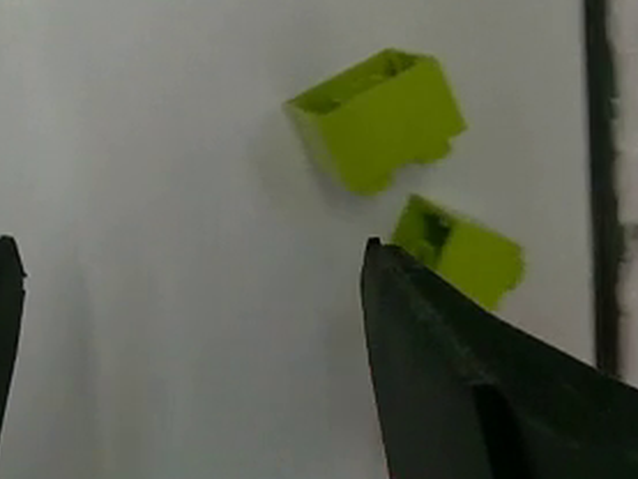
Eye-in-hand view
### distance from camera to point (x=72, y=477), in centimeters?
24.0 cm, roughly.

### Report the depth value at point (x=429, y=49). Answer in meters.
Point (x=429, y=49) sits about 0.234 m away.

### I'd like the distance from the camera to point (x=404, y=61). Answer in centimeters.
The camera is 22.3 cm from point (x=404, y=61).

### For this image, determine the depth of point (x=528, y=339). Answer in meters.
About 0.106 m from the camera.

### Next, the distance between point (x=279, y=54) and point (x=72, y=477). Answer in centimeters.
Estimated: 12.4 cm.

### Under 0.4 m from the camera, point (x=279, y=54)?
yep

